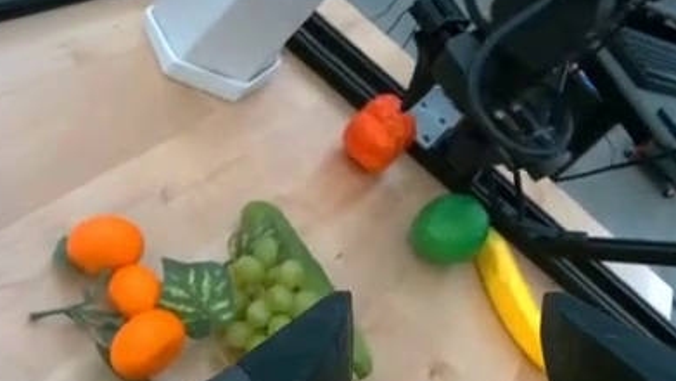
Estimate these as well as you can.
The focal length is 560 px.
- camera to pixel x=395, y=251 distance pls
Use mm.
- 534 millimeters.
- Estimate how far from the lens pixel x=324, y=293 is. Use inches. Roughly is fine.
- 16 inches.
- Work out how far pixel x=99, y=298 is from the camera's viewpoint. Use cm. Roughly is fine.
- 37 centimeters.
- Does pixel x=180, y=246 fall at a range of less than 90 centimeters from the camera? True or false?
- True.
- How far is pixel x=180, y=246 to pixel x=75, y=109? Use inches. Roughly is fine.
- 6 inches.
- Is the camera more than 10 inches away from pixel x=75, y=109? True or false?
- True.
